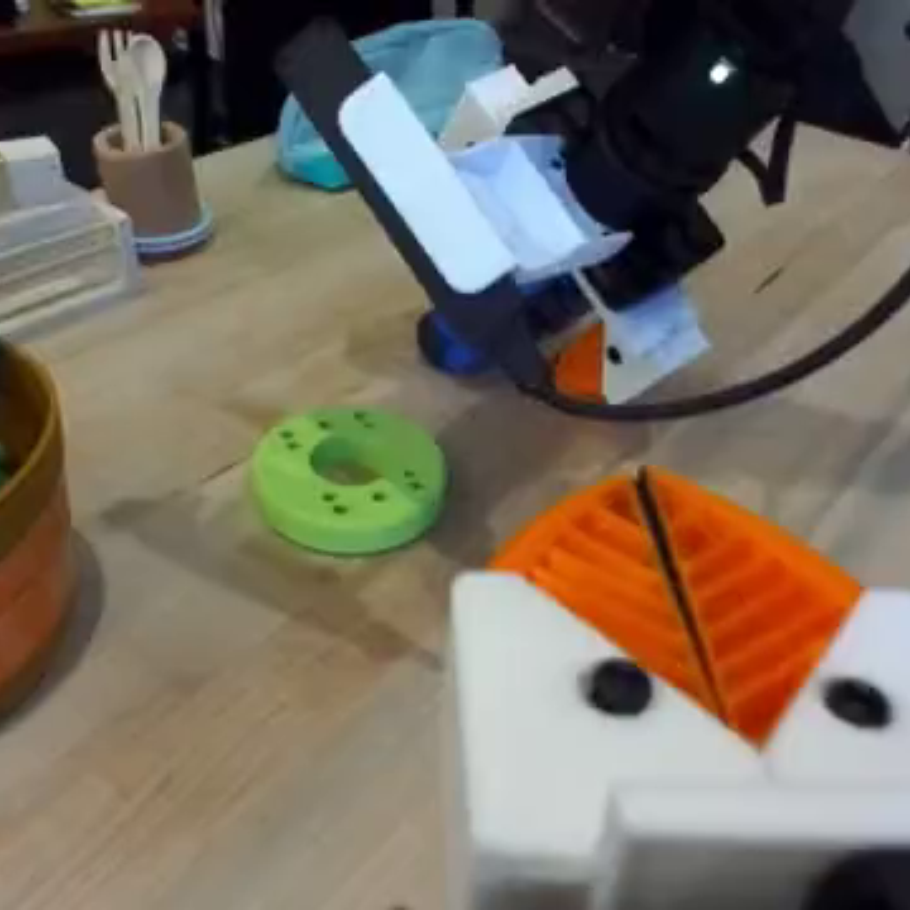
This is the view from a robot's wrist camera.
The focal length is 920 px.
Jaw opening for the bright green disc (mm)? Number only.

86

Give the depth of the bright green disc relative to the camera. I need it in mm. Number only.

434

